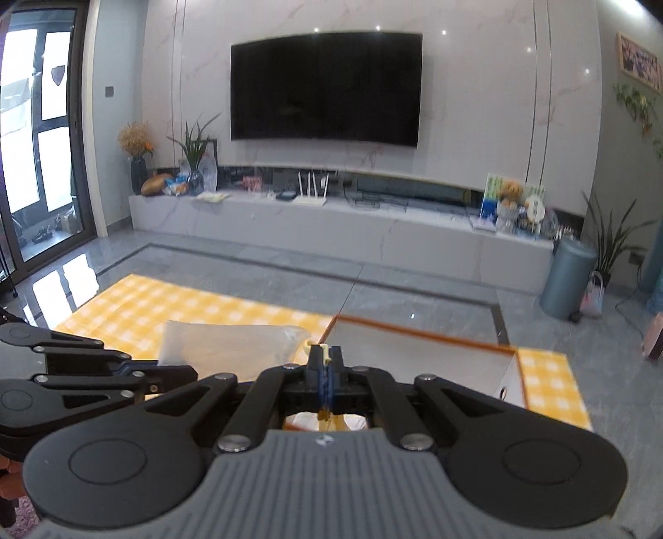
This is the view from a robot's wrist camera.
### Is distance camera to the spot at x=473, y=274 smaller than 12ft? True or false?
true

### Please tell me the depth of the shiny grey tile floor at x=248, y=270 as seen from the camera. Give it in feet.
5.8ft

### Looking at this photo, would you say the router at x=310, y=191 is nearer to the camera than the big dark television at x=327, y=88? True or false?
false

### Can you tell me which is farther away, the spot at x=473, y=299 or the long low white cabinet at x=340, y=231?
the long low white cabinet at x=340, y=231

